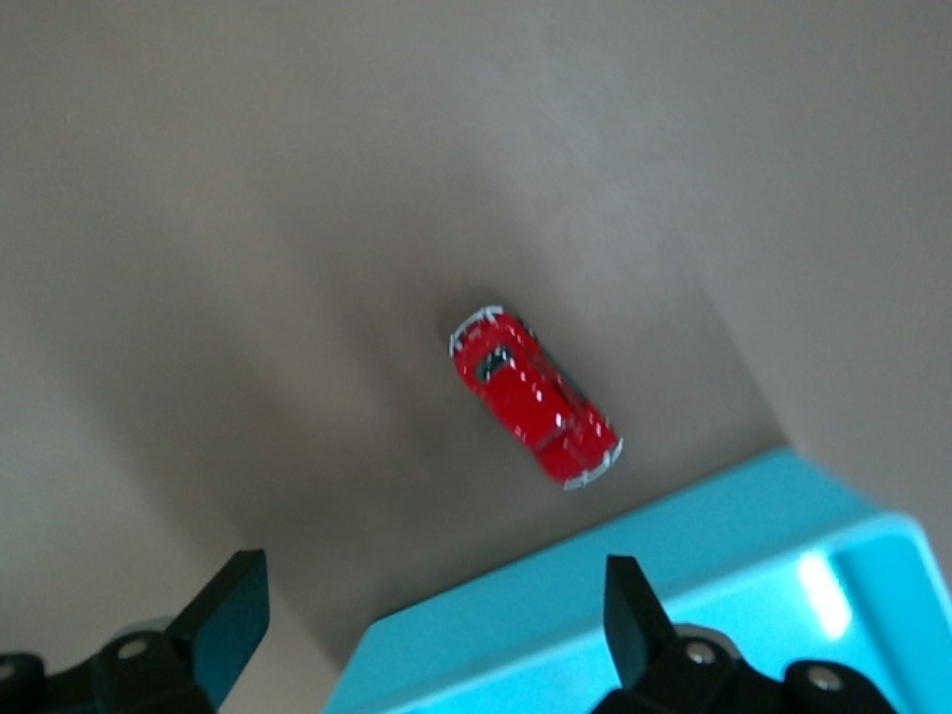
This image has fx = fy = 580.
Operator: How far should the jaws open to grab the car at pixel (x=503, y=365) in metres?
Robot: 0.044 metres
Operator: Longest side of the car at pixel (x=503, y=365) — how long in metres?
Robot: 0.115 metres
